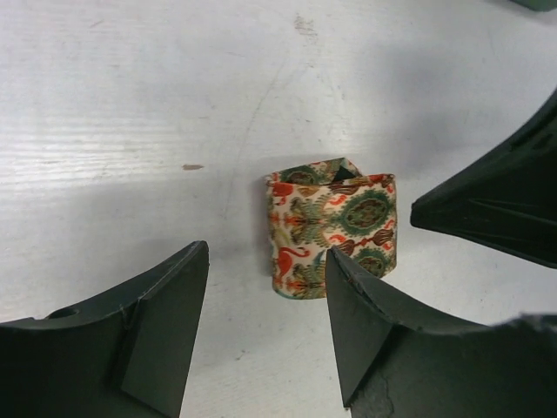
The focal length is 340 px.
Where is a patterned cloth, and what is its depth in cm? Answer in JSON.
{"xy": [324, 205], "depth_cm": 19.2}
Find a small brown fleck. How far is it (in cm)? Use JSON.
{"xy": [186, 167], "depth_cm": 21.2}
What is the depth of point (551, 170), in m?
0.162
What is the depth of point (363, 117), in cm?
26.9
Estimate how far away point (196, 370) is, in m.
0.220
